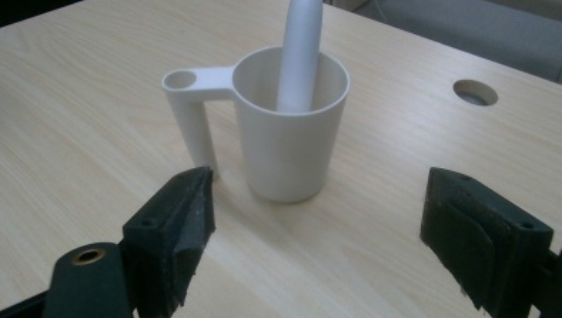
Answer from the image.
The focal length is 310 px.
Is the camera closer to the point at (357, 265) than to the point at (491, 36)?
Yep.
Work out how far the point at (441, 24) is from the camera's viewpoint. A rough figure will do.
207cm.
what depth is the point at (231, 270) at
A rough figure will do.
22cm.
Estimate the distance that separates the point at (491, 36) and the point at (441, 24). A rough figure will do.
32cm.
